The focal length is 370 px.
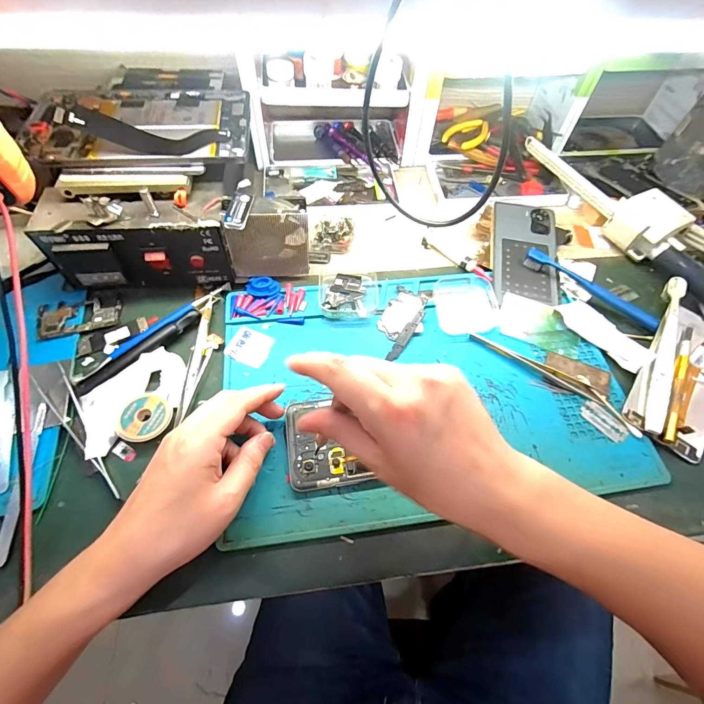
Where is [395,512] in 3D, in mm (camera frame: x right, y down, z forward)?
(35, 128, 295)

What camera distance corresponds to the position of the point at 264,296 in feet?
1.294

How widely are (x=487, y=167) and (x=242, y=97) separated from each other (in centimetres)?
33.4

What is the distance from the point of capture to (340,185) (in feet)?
1.658

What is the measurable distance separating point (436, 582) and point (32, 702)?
0.892 meters

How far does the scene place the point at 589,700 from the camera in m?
0.417

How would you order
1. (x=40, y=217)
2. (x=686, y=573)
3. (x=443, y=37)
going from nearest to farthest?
(x=686, y=573)
(x=40, y=217)
(x=443, y=37)

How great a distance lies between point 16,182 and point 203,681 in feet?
3.228

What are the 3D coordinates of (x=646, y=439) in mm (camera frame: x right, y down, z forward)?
(265, 79, 334)

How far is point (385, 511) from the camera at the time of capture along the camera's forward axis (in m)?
0.296

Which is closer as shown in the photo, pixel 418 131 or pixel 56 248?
pixel 56 248

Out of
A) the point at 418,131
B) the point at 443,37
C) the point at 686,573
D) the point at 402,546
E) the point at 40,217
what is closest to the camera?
the point at 686,573

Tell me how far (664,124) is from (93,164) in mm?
776

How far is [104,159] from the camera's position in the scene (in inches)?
13.25

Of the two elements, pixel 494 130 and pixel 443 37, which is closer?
pixel 443 37

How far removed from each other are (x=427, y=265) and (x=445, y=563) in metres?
0.308

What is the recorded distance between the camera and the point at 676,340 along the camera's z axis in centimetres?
37.0

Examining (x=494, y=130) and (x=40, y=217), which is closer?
(x=40, y=217)

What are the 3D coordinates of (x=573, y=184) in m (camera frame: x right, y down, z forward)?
(0.286, -0.216, 0.479)

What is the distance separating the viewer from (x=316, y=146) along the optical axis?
0.562m

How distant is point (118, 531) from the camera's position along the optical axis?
0.228 metres

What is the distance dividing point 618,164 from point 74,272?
715 mm

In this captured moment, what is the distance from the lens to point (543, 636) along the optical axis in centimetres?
45.2
